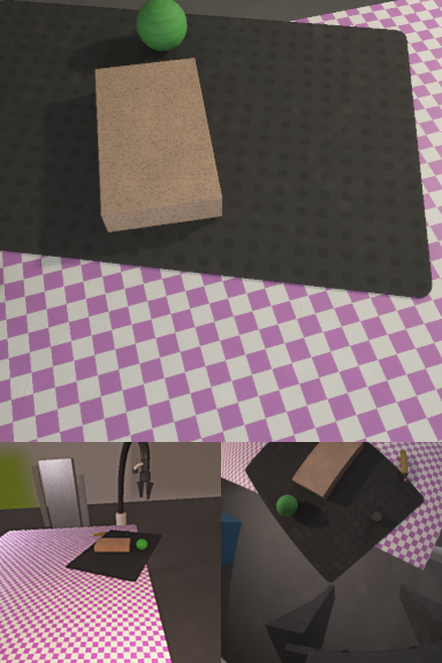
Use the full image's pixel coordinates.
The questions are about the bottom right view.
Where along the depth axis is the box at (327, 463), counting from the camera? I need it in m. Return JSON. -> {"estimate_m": 0.327}
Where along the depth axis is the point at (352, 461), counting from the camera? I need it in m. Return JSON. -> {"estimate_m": 0.342}
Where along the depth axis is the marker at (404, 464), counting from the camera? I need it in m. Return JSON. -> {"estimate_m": 0.296}
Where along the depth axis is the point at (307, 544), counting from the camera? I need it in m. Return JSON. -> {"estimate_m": 0.405}
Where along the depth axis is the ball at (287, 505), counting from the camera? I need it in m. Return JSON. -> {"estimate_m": 0.343}
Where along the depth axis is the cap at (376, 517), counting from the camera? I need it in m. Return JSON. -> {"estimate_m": 0.330}
